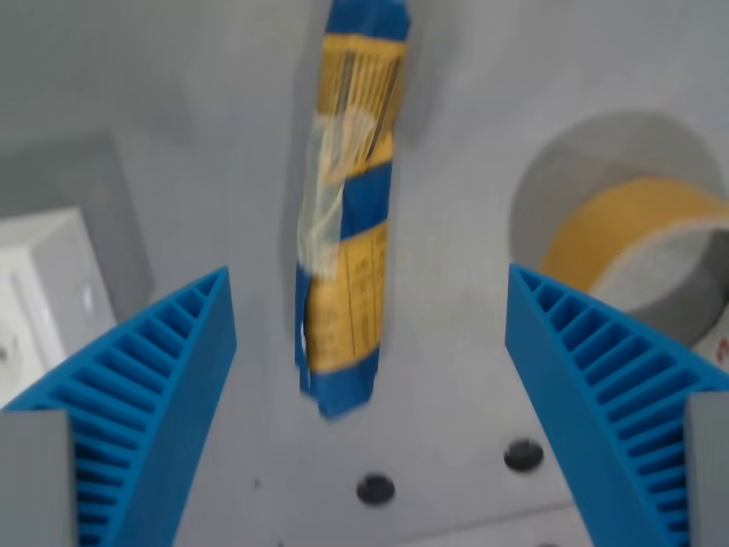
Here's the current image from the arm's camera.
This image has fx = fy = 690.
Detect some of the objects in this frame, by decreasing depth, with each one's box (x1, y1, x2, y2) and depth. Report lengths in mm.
black round button: [357, 474, 395, 507], 323 mm
black round button: [505, 439, 544, 473], 317 mm
blue and yellow packet: [295, 0, 410, 418], 254 mm
white box: [0, 209, 116, 406], 245 mm
tape roll: [541, 178, 729, 324], 228 mm

